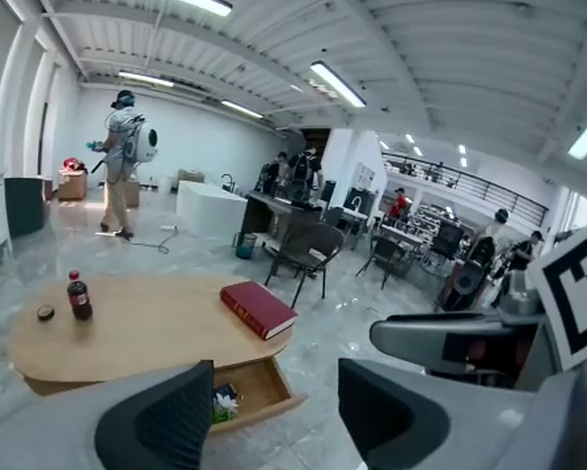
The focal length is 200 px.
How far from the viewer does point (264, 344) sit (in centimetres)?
58.0

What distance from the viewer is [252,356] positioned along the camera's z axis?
1.708 ft

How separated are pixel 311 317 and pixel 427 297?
8.261 feet

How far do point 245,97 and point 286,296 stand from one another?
4745 mm

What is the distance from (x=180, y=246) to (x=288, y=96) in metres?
4.056

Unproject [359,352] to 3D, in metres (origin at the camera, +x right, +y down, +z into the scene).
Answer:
(0.507, 0.859, 1.282)

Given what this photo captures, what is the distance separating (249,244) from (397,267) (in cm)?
283.2

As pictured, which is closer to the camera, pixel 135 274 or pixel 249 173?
pixel 135 274

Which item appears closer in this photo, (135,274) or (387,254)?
(135,274)

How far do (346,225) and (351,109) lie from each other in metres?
2.502

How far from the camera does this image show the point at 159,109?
396.3 centimetres

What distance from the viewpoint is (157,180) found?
176.26 inches

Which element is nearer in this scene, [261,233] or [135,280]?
[135,280]

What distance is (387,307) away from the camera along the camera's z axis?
7.046 feet

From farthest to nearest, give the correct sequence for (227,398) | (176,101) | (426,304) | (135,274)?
(176,101)
(426,304)
(135,274)
(227,398)

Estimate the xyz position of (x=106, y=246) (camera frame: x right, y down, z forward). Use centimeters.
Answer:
(-189.8, 5.3, 155.4)

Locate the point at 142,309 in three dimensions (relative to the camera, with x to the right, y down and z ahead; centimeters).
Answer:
(-51.5, 24.0, 53.6)

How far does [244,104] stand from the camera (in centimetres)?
444.6

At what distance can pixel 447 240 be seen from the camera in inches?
129.82

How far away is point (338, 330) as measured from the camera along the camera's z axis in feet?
4.880

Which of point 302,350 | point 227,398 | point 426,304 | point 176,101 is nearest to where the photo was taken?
point 227,398

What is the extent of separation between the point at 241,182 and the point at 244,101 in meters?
2.260

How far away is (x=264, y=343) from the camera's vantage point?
0.586 m
